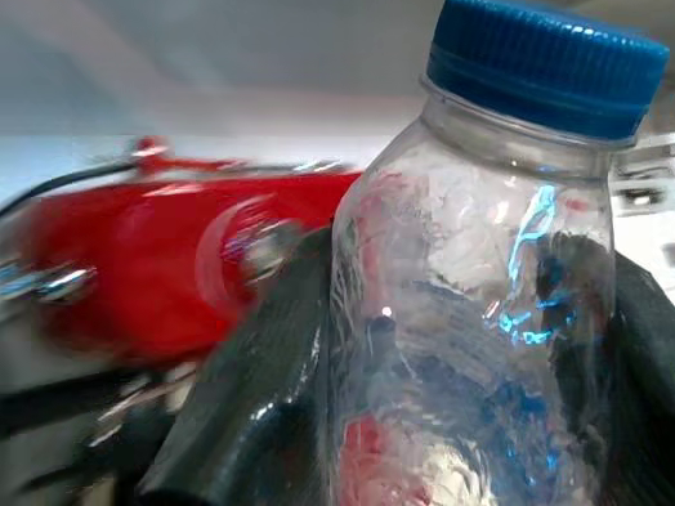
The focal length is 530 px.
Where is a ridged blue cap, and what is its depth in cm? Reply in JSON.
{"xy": [546, 62], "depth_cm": 6.0}
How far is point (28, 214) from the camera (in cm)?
32.7
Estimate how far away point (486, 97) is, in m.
0.07
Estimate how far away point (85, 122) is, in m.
0.45
